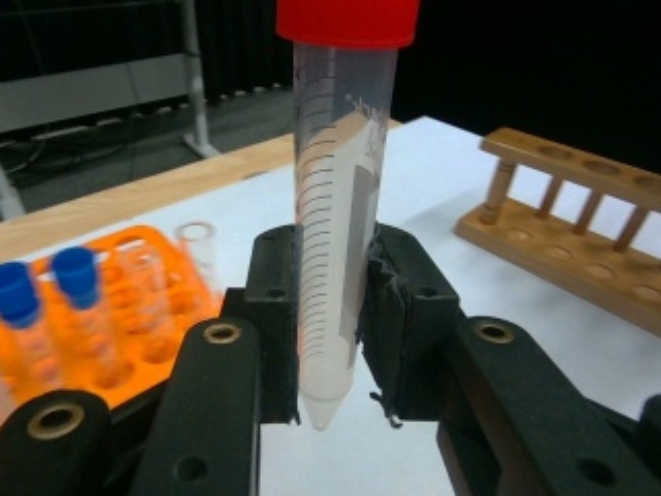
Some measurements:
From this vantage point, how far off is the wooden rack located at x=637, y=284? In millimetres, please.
305
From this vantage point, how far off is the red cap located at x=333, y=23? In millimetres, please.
60
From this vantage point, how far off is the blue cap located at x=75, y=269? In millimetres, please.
155
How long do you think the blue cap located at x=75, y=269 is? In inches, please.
0.9
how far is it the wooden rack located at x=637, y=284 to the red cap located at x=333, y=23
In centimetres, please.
34.2
